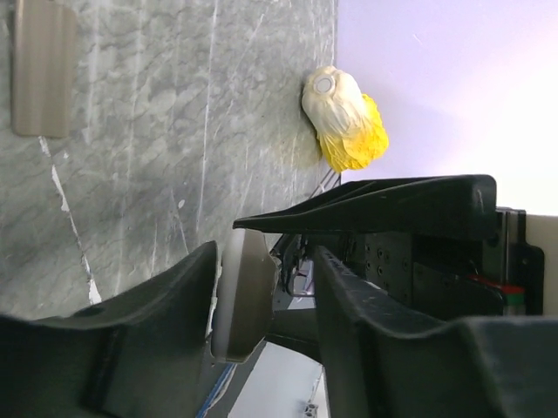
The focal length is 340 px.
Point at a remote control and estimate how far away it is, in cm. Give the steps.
Pixel: (245, 295)
Opposite edges: (235, 362), (254, 231)
Apparent span = sqrt((254 - 235)^2 + (362 - 231)^2) = 132 px
Real span: about 4.8 cm
Distance from the camera = focal length * real span / apparent span = 340 * 4.8 / 132 = 12.4 cm
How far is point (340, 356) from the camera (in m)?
0.08
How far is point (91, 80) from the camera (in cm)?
17.0
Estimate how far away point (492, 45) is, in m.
0.58
